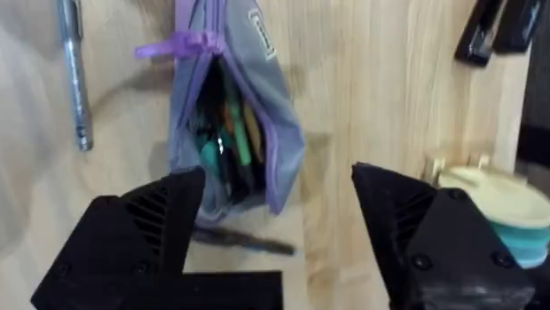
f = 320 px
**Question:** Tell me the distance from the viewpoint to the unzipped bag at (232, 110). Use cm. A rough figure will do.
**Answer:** 29

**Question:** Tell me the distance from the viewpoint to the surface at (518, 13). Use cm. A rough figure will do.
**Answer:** 32

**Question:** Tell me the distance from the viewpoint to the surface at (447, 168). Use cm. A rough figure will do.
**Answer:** 41

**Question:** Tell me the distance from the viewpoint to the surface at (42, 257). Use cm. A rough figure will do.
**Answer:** 33

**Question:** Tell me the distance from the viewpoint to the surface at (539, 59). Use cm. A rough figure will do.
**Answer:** 145

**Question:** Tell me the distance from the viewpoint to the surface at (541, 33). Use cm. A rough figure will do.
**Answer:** 141

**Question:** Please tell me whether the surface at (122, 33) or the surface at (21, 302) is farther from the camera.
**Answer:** surface at (21, 302)

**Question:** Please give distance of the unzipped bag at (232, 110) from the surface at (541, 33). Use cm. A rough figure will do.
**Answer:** 172

